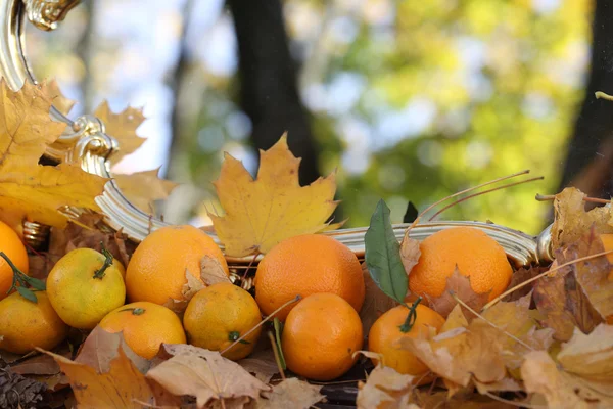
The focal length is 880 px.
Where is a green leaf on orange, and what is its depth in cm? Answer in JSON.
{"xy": [385, 255], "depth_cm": 57.6}
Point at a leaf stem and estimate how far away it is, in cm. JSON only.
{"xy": [463, 192], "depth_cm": 64.7}
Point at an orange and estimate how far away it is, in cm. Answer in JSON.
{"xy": [308, 273], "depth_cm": 60.7}
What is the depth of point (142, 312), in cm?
58.6
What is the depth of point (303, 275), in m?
0.607
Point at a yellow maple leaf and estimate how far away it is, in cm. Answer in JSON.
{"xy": [269, 202], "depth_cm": 70.2}
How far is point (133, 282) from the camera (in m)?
0.636
